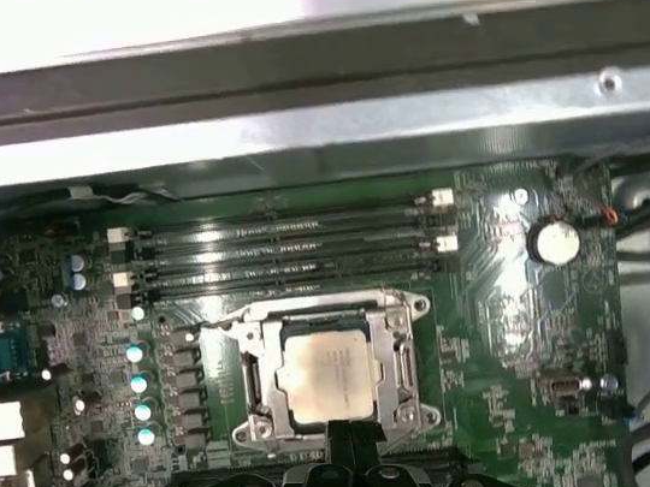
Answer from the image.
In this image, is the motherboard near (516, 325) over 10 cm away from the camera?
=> yes
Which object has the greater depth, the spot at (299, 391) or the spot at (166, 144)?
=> the spot at (299, 391)
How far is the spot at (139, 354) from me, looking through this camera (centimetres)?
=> 22.8 cm
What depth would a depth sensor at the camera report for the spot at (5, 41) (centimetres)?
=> 25.2 cm
